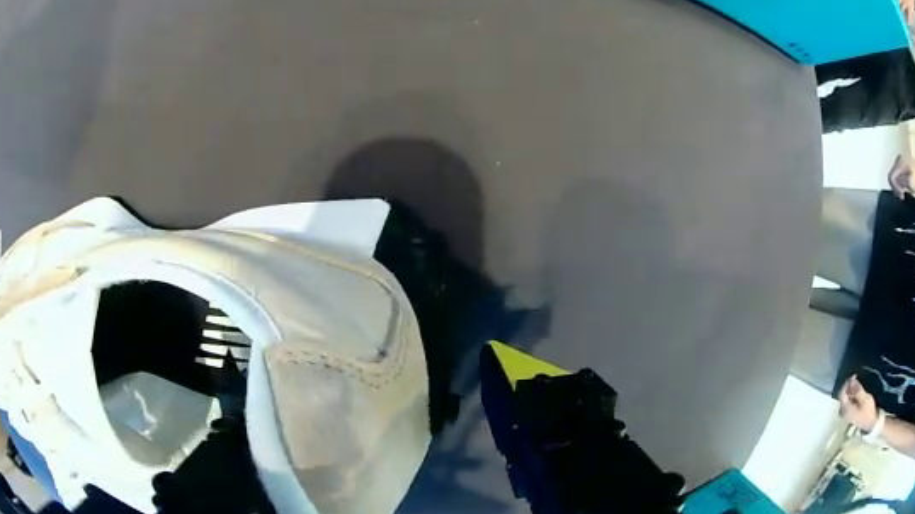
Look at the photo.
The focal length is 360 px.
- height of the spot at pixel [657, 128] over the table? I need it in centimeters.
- 0.0 centimeters
